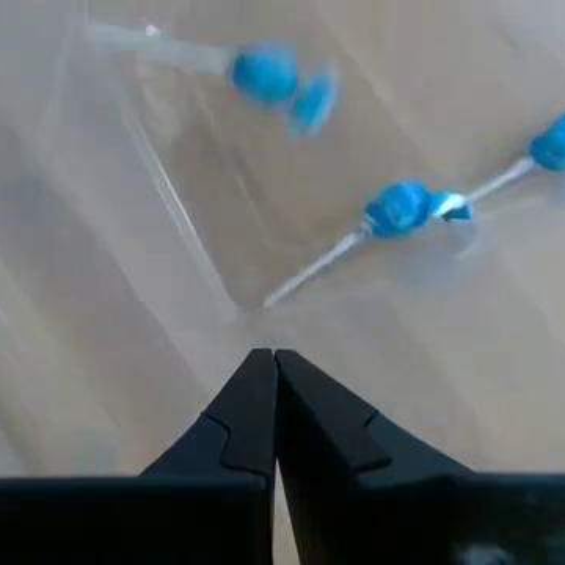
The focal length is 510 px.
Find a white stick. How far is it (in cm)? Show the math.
Position in the image: (198, 57)
Endpoints: (88, 35), (228, 64)
Size in pixels = √((228 − 88)² + (64 − 35)²) = 143 px
Actual size ≈ 6.5 cm
Depth = focal length × actual size ÷ size in pixels = 510 × 6.5 ÷ 143 = 23.2 cm
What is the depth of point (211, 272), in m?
0.22
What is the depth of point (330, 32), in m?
0.22
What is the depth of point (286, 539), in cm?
21.9
